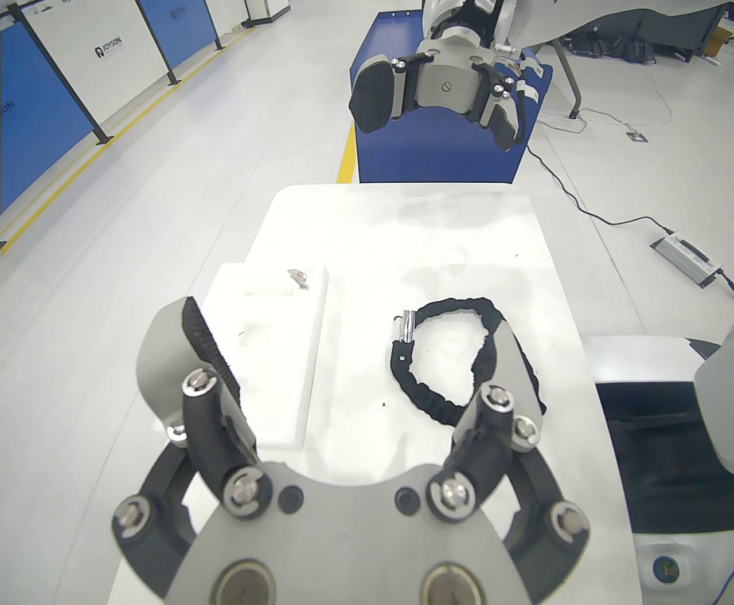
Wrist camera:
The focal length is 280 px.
Give me the range from the camera to the surface at (237,368). I need it in millimeters. 402
in the picture how much farther away the surface at (155,225) is than the small metal key at (298,278)
I need it in millimeters. 1225
Can you tell if the surface at (540,130) is more than 800 mm away from the camera? (yes/no) Yes
I need the actual distance from the small metal key at (298,278) to the surface at (540,130), not the on-screen one. I need it in millimeters. 2338
What's the spatial distance between the surface at (319,270) and the surface at (203,103)? I need it in millimeters. 3385
Please give distance of the surface at (512,377) from the surface at (609,458). I need it in millimeters. 381
does the surface at (609,458) sit further than 140 mm away from the lens
(yes/no) Yes
